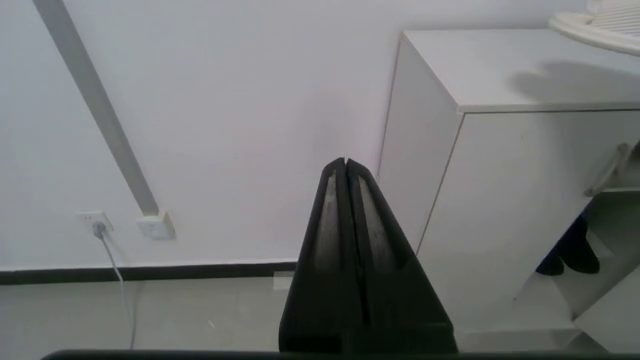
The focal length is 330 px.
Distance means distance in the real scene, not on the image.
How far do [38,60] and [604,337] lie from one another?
118.7 centimetres

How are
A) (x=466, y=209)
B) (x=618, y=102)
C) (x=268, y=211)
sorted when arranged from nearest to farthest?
(x=618, y=102), (x=466, y=209), (x=268, y=211)

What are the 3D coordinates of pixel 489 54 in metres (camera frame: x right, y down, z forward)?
(0.215, -0.162, 0.410)

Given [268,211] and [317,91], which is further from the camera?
[268,211]

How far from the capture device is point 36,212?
2.474 feet

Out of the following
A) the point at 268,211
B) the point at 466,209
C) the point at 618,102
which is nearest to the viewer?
the point at 618,102

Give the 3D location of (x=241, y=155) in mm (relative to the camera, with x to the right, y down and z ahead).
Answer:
(-156, -56, 664)

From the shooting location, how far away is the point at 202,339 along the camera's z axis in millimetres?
836

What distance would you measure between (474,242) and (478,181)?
0.427ft

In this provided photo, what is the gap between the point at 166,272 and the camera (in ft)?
3.018

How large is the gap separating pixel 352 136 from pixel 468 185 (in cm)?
29.8

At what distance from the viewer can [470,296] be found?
59.3 centimetres

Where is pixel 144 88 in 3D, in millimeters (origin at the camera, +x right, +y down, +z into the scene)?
(-297, -162, 557)

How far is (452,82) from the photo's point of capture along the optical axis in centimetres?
35.9

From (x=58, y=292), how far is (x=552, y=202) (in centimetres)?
118.8

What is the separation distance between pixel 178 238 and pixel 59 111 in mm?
381

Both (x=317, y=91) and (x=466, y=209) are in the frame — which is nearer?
(x=466, y=209)

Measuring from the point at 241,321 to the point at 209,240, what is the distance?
0.234 m

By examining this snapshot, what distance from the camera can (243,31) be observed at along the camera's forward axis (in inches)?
19.87

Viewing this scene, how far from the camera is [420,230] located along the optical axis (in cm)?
45.5

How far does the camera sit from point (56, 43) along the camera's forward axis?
1.603 feet

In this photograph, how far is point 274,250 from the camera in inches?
34.95

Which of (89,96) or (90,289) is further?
(90,289)
